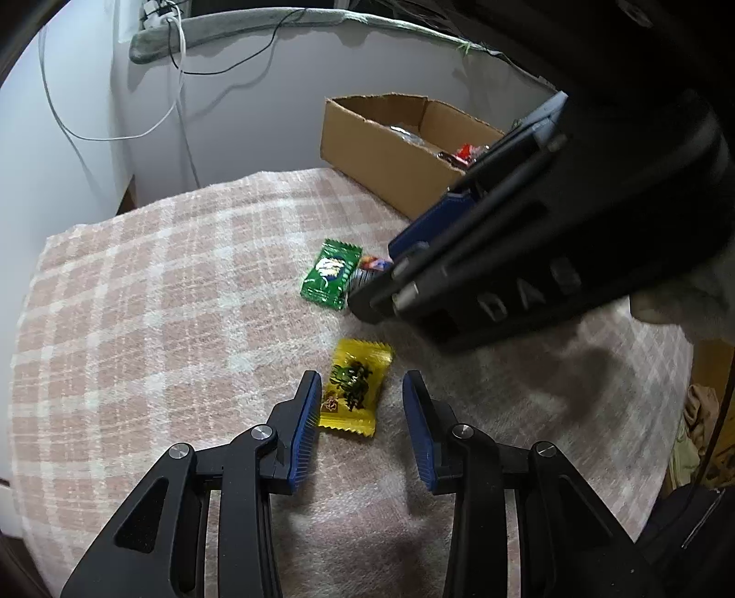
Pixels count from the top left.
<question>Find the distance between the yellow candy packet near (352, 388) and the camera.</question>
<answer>Roughly 4.8 inches</answer>
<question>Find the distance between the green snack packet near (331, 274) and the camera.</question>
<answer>Roughly 6.3 inches</answer>
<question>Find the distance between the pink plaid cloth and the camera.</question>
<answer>Roughly 5.4 inches</answer>
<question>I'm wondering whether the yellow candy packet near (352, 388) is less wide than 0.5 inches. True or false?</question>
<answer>False</answer>
